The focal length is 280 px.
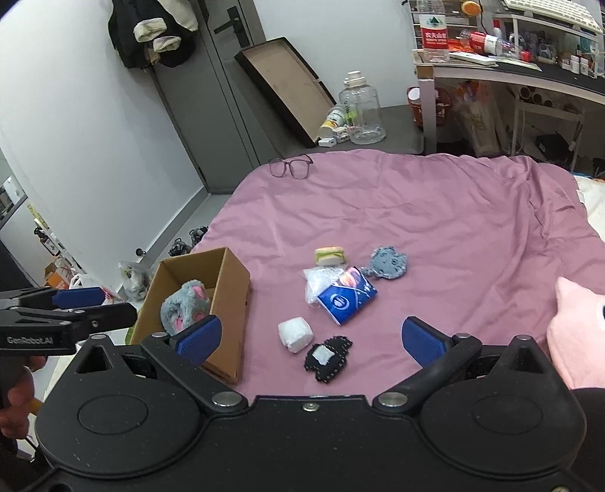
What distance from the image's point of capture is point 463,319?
331 millimetres

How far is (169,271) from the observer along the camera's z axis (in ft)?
1.611

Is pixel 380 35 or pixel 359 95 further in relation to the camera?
pixel 380 35

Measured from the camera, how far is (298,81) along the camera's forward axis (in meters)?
0.954

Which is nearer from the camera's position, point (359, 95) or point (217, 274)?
point (217, 274)

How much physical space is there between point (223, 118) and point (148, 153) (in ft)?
1.612

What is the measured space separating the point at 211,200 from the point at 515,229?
173.6 centimetres

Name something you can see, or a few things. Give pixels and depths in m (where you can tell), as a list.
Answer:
- pink plush pillow [579,333]
- clear plastic bag [316,280]
- blue tissue pack [347,296]: 0.391 m
- white soft block [296,334]: 0.378 m
- open cardboard box [231,288]: 0.421 m
- grey plush mouse [185,305]: 0.419 m

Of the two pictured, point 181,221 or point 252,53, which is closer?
point 252,53

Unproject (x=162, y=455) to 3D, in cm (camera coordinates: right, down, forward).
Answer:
(-2.6, 3.7, 3.5)

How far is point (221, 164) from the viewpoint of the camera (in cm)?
162.7

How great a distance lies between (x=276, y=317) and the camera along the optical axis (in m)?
0.440

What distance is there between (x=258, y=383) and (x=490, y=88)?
1.054m

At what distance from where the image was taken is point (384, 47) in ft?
2.803

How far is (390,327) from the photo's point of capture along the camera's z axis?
36.5 cm

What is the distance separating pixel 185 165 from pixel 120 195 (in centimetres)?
50.9

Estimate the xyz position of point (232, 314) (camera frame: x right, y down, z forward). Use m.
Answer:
(-0.117, 0.098, 0.408)

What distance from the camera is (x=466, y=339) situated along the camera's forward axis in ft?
0.275
